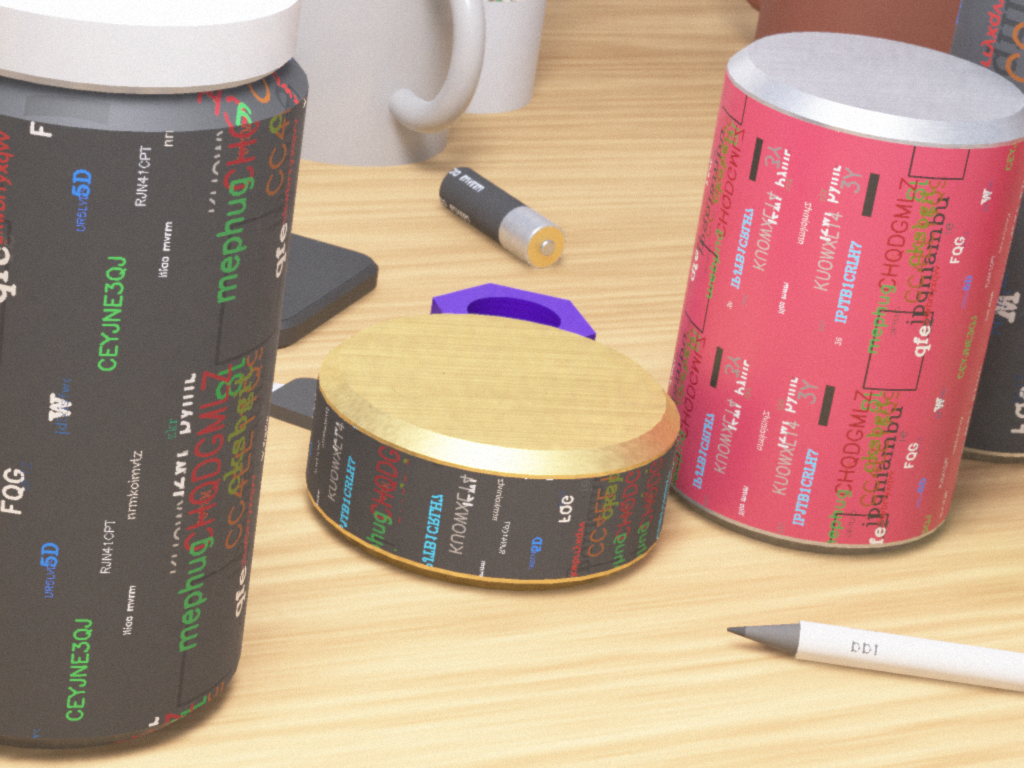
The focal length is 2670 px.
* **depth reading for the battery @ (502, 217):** 79.5 centimetres.
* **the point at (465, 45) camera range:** 81.1 centimetres.
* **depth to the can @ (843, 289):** 61.0 centimetres.
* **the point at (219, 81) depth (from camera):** 46.7 centimetres.
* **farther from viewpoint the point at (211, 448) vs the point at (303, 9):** The point at (303, 9).
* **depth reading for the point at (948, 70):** 64.0 centimetres.
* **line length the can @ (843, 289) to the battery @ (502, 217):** 20.3 centimetres.
